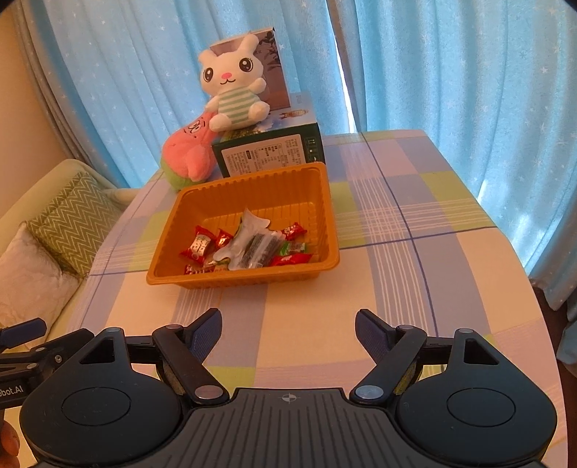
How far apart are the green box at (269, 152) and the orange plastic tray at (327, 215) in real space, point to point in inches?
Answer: approx. 8 inches
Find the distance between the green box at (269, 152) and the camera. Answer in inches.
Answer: approx. 19 inches
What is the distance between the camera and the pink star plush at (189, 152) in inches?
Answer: approx. 22 inches
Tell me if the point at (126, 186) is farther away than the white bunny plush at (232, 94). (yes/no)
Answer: yes
